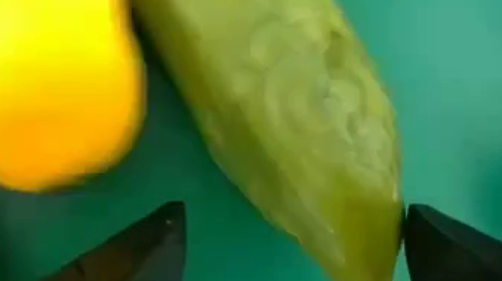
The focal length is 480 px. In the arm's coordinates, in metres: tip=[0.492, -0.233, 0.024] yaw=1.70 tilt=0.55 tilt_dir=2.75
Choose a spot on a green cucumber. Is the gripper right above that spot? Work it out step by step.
Green cucumber: pixel (258, 45)
Going straight down, the gripper lands at: (298, 220)
Offset right in the image ≈ -0.015 m
Offset up in the image ≈ 0.035 m
Image right, in the arm's axes = (cos(yaw), sin(yaw)) = (cos(1.70), sin(1.70)) = (-0.129, 0.992)
Image up, in the arm's axes = (-sin(yaw), cos(yaw)) = (-0.992, -0.129)
Move = offset right × image right + offset up × image up = -0.015 × (-0.129, 0.992) + 0.035 × (-0.992, -0.129) = (-0.033, -0.019) m
New position = tip + move = (0.492, -0.233) + (-0.033, -0.019) = (0.459, -0.252) m
Length of the move = √((-0.033)² + (-0.019)²) = 0.038 m
Lined up (within 0.02 m)? 0.038 ≥ 0.02, so no
